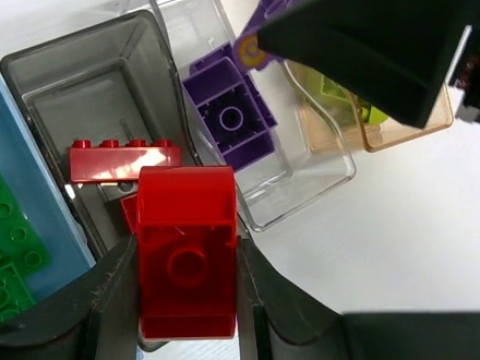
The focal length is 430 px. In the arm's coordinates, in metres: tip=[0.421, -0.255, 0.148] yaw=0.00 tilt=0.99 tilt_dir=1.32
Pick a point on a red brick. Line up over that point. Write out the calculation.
Red brick: at (187, 253)
Where the gripper would land: (189, 246)
Offset right in the image ≈ -0.005 m
Offset up in the image ≈ -0.001 m
Image right, in the arm's axes = (cos(yaw), sin(yaw)) = (cos(0.00), sin(0.00)) = (1.000, 0.000)
Image up, in the arm's axes = (-sin(yaw), cos(yaw)) = (0.000, 1.000)
Move = offset right × image right + offset up × image up = -0.005 × (1.000, 0.000) + (-0.001) × (0.000, 1.000) = (-0.005, -0.001) m
New position = tip + move = (0.421, -0.255) + (-0.005, -0.001) = (0.416, -0.256) m
Length of the move = √((-0.005)² + (-0.001)²) = 0.005 m
Lined up already (within 0.02 m)? 0.005 < 0.02, so yes
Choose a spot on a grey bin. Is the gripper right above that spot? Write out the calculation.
Grey bin: at (63, 84)
Where the gripper would land: (189, 246)
Offset right in the image ≈ -0.039 m
Offset up in the image ≈ 0.095 m
Image right, in the arm's axes = (cos(yaw), sin(yaw)) = (cos(0.00), sin(0.00)) = (1.000, 0.000)
Image up, in the arm's axes = (-sin(yaw), cos(yaw)) = (0.000, 1.000)
Move = offset right × image right + offset up × image up = -0.039 × (1.000, 0.000) + 0.095 × (0.000, 1.000) = (-0.039, 0.095) m
New position = tip + move = (0.421, -0.255) + (-0.039, 0.095) = (0.382, -0.160) m
Length of the move = √((-0.039)² + 0.095²) = 0.103 m
Lined up (within 0.02 m)? 0.103 ≥ 0.02, so no
